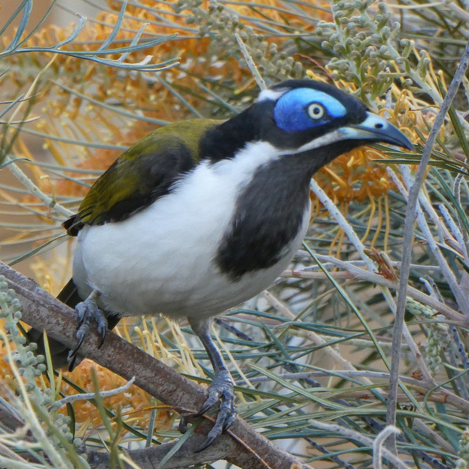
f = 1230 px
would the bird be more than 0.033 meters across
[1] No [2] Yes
[2]
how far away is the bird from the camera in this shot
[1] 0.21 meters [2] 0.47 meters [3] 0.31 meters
[2]
